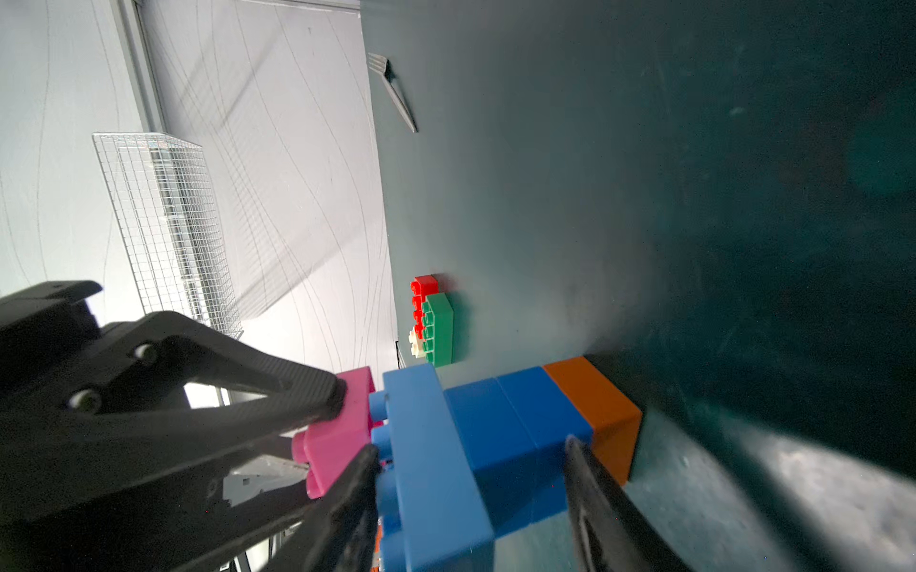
My fingers reach the orange brick @ (602,403) once I move five centimetres right, one centimetre up and two centimetres forward.
